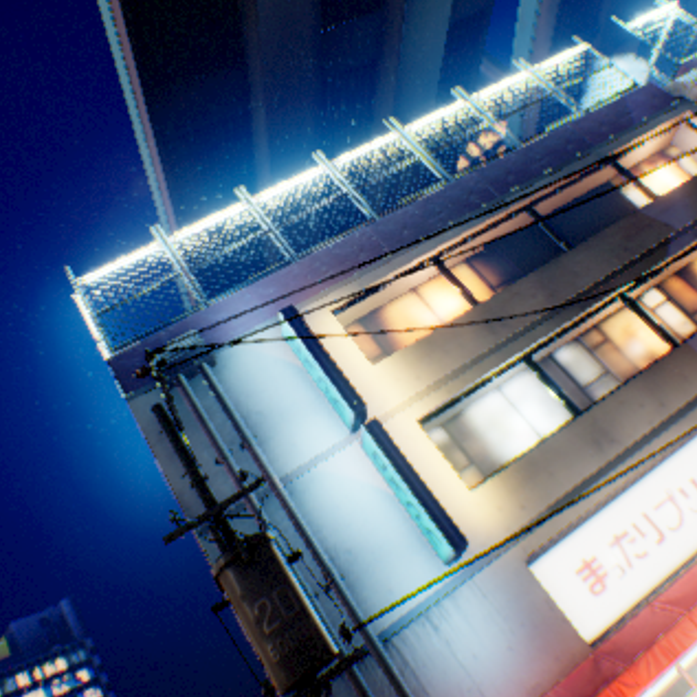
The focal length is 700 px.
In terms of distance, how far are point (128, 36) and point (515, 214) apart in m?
15.2

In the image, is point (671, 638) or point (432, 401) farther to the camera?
point (432, 401)

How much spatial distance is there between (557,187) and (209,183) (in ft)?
61.0

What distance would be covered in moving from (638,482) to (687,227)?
638cm

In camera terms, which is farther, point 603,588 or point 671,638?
point 603,588

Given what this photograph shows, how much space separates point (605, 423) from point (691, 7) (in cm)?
3556

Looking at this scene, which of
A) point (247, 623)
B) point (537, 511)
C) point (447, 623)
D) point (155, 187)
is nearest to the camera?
point (247, 623)

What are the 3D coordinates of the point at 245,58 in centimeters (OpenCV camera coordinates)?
(-408, -1144, 2638)

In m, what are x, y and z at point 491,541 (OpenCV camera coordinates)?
(2.41, 3.22, 12.53)

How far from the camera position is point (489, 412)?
14859 millimetres

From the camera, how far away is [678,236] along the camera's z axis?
52.5 feet

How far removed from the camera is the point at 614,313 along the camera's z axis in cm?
1616

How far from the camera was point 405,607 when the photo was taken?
1196 centimetres

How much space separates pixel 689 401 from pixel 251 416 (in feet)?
27.6

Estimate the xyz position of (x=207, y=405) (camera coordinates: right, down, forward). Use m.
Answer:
(-2.71, 1.02, 13.55)

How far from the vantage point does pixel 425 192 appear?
16588 mm

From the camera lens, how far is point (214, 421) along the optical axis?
13.4 meters

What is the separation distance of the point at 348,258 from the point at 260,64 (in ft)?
44.9

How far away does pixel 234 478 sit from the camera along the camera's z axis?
1252 centimetres

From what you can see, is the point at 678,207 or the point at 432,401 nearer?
the point at 432,401

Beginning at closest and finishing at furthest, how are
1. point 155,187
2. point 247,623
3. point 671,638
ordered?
point 247,623
point 671,638
point 155,187

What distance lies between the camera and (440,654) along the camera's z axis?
1166 cm

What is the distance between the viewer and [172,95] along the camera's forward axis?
25858 mm
